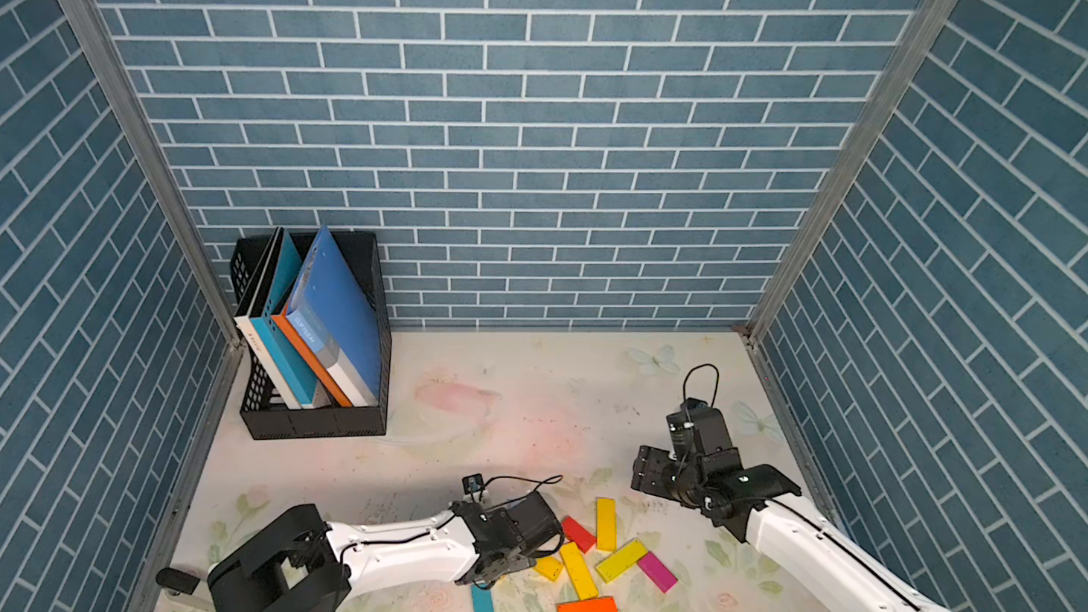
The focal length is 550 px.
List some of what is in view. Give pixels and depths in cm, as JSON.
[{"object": "orange spine book", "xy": [324, 378], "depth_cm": 94.9}, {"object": "teal book", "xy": [286, 361], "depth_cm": 89.3}, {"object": "white black book", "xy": [278, 381], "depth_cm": 93.3}, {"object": "black mesh book basket", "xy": [270, 415], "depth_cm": 99.6}]
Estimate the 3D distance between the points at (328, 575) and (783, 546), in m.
0.435
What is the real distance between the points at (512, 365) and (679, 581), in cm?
52.5
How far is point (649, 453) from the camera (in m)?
0.785
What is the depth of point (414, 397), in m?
1.123
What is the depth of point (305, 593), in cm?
44.6
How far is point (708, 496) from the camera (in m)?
0.611
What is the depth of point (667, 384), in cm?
115.5
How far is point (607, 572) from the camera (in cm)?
88.0
